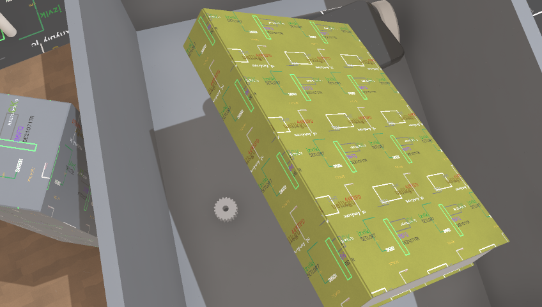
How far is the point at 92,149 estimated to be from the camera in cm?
33.0

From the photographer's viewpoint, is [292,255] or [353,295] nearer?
[353,295]

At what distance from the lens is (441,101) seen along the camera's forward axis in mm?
512

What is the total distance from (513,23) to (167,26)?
37.1 cm

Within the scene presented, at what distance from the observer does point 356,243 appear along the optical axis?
29.8cm

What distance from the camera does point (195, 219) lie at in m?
0.536

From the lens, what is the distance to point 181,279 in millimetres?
517

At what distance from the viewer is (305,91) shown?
1.209 feet

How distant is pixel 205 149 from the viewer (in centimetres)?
55.7

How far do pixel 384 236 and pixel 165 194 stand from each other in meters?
0.287

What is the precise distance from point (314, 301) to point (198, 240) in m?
0.127

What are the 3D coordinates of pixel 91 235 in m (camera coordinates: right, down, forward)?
(-0.142, 0.065, 0.425)

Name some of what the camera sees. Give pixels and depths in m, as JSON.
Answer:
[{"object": "book", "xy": [339, 157], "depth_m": 0.341}, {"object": "gear", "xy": [222, 206], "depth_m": 0.527}, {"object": "box", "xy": [45, 169], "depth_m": 0.336}]

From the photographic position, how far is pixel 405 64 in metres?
0.582

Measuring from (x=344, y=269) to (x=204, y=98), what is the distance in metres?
0.328

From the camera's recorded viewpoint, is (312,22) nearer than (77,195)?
No

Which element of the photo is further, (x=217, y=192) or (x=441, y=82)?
(x=217, y=192)

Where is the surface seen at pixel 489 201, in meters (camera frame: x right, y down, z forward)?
(0.187, 0.041, 0.459)
